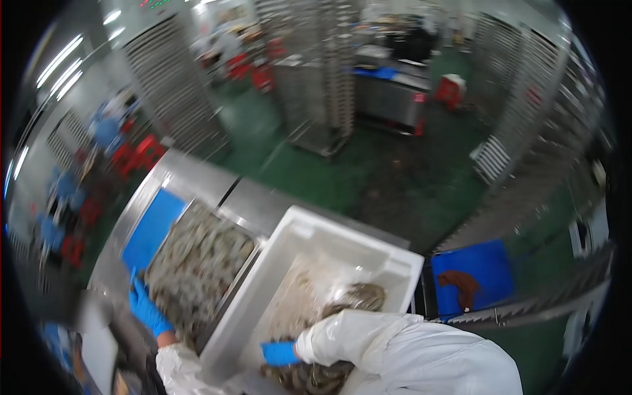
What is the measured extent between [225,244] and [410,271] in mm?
509

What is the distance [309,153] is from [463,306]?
1799mm

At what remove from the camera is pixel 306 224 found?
1.824ft

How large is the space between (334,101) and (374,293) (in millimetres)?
1363

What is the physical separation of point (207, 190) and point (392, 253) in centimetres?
96.7

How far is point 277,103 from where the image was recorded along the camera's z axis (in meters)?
2.241

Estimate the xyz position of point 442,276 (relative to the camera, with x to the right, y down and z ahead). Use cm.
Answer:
(58.1, 37.5, 72.5)

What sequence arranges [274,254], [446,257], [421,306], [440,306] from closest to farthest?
[274,254] → [440,306] → [446,257] → [421,306]

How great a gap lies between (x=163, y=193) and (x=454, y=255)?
4.872ft

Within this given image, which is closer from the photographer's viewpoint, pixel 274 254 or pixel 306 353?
pixel 306 353

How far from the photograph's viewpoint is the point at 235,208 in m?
0.845

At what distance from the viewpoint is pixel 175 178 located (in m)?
1.080

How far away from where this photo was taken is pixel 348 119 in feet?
5.783

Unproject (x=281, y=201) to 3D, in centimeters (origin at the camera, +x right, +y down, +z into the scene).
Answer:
(-13.7, 3.2, 84.9)

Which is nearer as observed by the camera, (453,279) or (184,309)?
(184,309)

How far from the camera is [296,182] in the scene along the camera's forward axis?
1.892 metres

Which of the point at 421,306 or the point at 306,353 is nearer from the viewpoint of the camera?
the point at 306,353

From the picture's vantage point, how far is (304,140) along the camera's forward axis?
1.922 meters

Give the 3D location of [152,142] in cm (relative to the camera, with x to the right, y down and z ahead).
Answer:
(-203.5, -64.8, 187.9)

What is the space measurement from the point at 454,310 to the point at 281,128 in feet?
7.109

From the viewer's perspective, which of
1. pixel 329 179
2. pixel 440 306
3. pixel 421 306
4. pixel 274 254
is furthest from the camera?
pixel 329 179

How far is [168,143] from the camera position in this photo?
5.553 ft

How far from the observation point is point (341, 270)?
0.652 metres
